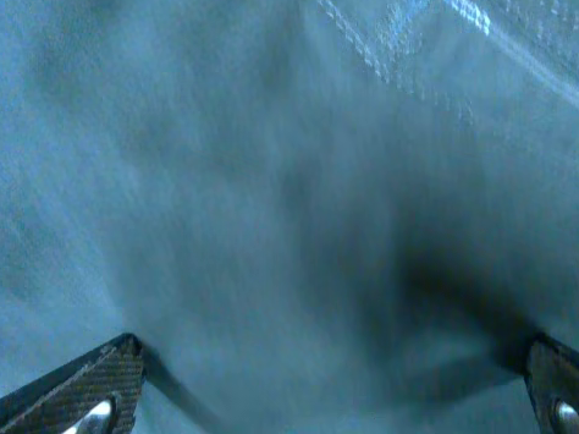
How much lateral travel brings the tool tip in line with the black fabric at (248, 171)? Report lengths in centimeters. Taken left-right from the claw, the black fabric is located 2.0 centimeters left.
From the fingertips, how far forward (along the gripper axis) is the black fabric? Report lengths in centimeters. Moving straight along its axis, the tool tip reaches the level of the black fabric after 1.5 centimeters.
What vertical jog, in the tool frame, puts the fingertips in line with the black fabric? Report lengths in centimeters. Aligning the fingers with the black fabric, as seen in the wrist camera, takes a vertical move of 4.1 centimeters up.
